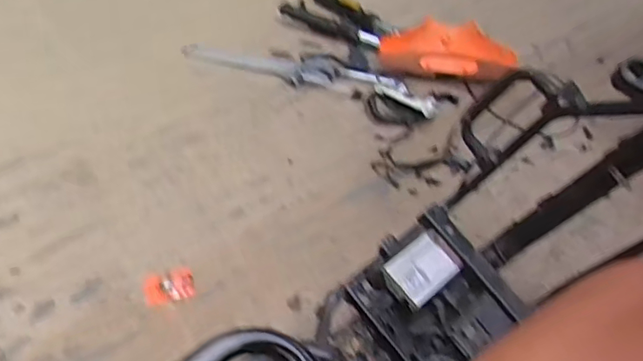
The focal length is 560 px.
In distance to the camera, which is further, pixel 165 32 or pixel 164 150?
pixel 165 32

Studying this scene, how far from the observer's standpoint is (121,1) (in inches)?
60.34

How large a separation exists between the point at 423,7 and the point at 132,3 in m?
0.78

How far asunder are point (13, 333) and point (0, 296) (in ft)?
0.24

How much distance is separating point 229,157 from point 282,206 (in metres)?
0.16

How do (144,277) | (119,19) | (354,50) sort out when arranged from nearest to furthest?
(144,277), (354,50), (119,19)

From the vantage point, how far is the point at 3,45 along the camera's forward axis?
1311 millimetres

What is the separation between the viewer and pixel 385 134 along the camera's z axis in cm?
113.7

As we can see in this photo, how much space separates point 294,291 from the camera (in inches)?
34.32

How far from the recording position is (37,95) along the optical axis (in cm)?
119.1

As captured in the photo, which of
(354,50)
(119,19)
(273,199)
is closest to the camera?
(273,199)

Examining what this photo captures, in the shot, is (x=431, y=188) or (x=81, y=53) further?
(x=81, y=53)

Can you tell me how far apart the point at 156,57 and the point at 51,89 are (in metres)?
0.23

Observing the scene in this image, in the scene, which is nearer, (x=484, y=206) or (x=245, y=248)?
(x=245, y=248)

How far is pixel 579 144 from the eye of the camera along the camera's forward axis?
121.1cm

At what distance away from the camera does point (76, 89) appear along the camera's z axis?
1.21 meters

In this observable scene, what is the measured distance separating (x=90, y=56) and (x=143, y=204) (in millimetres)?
513

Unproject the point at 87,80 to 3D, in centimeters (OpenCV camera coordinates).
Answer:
(-51.8, -22.1, 123.5)

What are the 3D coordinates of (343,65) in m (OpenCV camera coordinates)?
(0.048, -0.255, 1.237)

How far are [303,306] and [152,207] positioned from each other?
1.090 ft

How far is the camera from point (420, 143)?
112.6 centimetres

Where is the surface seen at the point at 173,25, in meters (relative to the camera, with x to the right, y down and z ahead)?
(-0.378, -0.396, 1.427)

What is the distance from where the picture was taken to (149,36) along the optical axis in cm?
136.9
